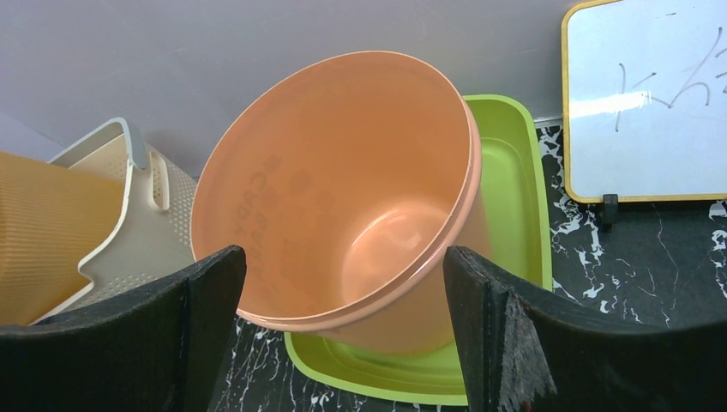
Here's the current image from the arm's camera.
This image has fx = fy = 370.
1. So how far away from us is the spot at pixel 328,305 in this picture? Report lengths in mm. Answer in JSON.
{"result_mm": 450}
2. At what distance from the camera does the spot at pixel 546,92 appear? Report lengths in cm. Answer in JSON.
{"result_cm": 48.3}
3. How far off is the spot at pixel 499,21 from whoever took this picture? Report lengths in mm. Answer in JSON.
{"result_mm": 414}
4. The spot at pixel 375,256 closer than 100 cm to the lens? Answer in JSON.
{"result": true}
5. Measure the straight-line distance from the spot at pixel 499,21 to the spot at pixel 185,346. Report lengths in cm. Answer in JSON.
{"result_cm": 44.9}
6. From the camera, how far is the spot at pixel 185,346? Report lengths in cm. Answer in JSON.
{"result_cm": 9.5}
